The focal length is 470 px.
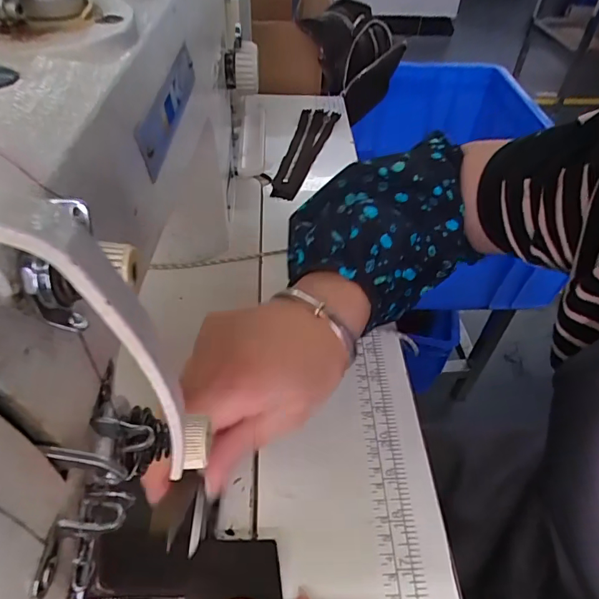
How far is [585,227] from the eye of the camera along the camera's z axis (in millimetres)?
293

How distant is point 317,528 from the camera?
27.5 cm

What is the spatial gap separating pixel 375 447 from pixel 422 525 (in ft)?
0.175

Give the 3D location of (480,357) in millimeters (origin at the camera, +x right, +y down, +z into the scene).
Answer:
(423, 135, 1091)

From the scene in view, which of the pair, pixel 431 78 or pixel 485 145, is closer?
pixel 485 145

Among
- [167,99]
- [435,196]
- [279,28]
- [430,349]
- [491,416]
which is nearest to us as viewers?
[167,99]

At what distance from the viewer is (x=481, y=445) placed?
0.501 m

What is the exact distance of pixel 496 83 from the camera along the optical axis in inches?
36.09

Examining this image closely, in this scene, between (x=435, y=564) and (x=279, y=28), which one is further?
(x=279, y=28)

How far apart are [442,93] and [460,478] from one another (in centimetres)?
83.1

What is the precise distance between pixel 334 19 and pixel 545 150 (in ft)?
1.328

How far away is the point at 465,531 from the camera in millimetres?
414

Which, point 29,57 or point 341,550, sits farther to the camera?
point 341,550

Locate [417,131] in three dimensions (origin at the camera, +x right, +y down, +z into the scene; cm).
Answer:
(26.5, -37.7, 104.7)

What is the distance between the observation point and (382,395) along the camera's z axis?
0.338 meters

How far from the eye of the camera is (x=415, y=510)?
0.930ft

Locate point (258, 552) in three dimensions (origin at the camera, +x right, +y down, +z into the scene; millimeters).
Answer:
(-23, 140, 258)

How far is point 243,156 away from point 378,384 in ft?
0.758

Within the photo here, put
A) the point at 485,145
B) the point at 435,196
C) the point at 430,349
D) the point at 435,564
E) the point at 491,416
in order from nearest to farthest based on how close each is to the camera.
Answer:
the point at 435,564 → the point at 435,196 → the point at 485,145 → the point at 430,349 → the point at 491,416

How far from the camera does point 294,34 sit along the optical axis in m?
0.595

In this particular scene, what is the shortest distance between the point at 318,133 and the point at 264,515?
45.4cm

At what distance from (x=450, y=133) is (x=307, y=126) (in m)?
0.581

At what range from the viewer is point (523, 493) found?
43.1cm
